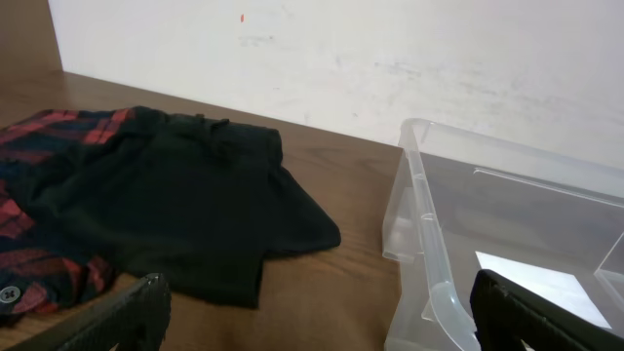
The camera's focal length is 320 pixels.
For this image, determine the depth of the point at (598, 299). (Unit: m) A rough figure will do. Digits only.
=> 0.34
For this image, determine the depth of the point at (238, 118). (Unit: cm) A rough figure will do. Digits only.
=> 59
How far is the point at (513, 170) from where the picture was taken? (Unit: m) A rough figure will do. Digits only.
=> 0.35
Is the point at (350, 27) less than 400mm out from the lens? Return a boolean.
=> false
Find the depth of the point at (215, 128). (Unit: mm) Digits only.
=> 427
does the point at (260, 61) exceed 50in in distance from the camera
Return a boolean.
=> false
